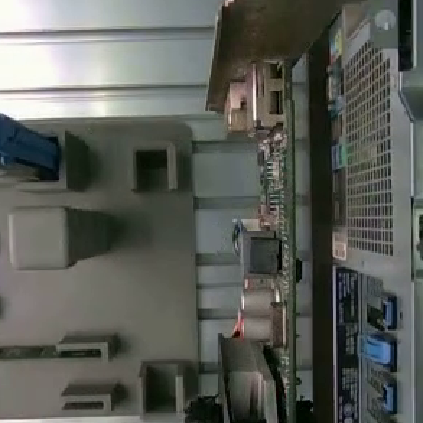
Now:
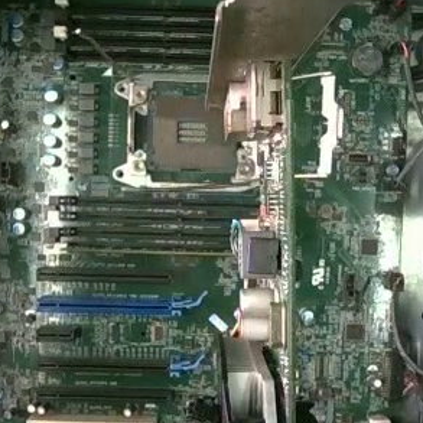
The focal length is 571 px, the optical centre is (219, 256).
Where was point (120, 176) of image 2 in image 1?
out of view
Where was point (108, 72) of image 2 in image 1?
out of view
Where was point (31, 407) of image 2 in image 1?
out of view
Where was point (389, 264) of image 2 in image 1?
out of view
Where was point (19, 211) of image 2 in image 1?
hidden
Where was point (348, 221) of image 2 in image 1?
out of view
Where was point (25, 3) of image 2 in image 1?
hidden
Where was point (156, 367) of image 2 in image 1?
out of view
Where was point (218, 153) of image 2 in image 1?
out of view
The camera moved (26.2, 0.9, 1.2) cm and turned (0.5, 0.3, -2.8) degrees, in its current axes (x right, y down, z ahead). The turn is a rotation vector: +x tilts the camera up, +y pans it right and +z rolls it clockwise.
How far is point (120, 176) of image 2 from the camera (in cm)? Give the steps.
Match in image 1: out of view, so can't triangulate
Estimated depth ≈ 37.8 cm
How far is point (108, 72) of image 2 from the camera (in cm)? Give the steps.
Match in image 1: out of view, so can't triangulate
Estimated depth ≈ 37.3 cm
